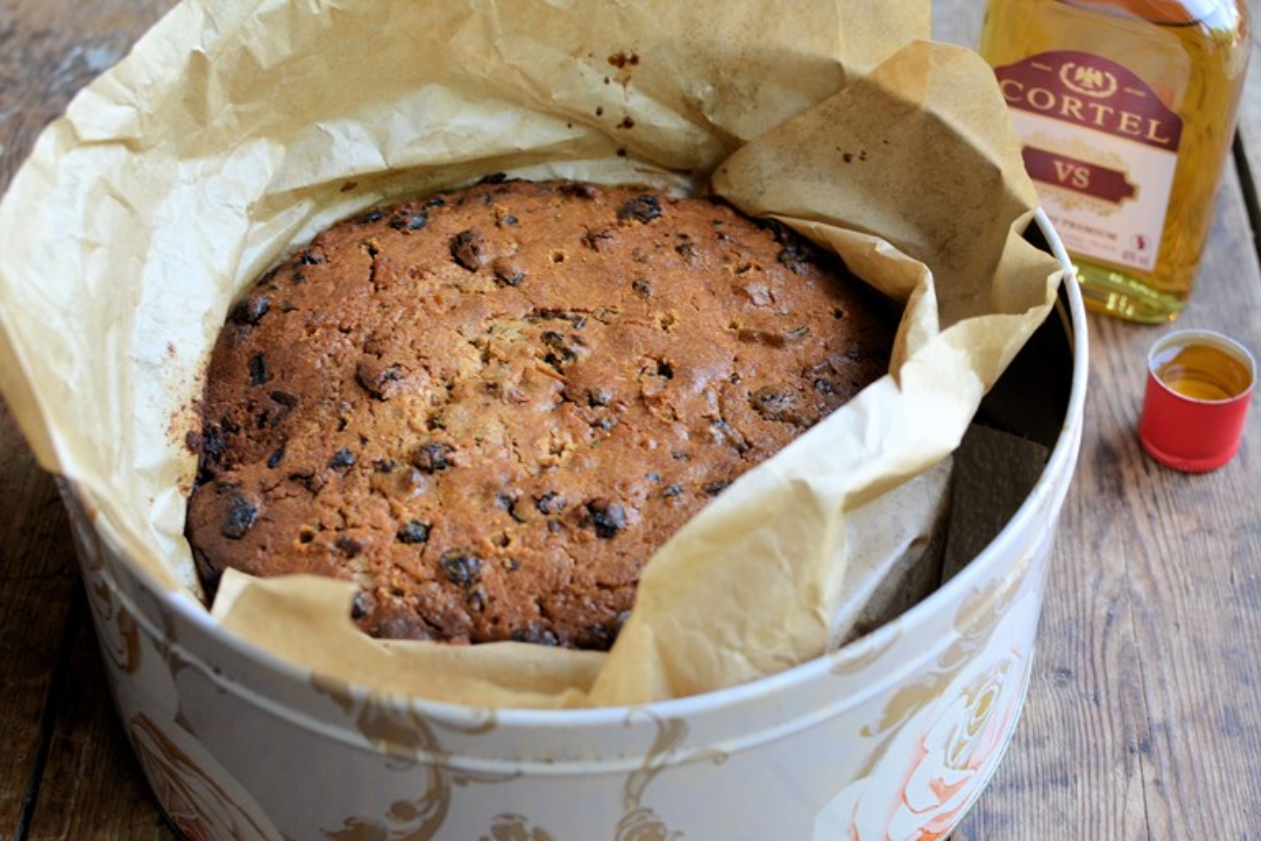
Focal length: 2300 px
What depth would a depth sensor at the camera report for the point at (358, 426)? [cm] Roughly is fine. Spell it out.
=> Sixty-two centimetres.
the depth at the bottle label? [cm] Roughly is fine. Spell it out.
=> Seventy-five centimetres.
Depth estimate for the golden brown cake crust, please. [cm] Roughly is fine. Spell it out.
=> Sixty-two centimetres.
Report the depth value at the point at (1056, 20). [cm] Roughly is fine. Spell it out.
=> Seventy-two centimetres.
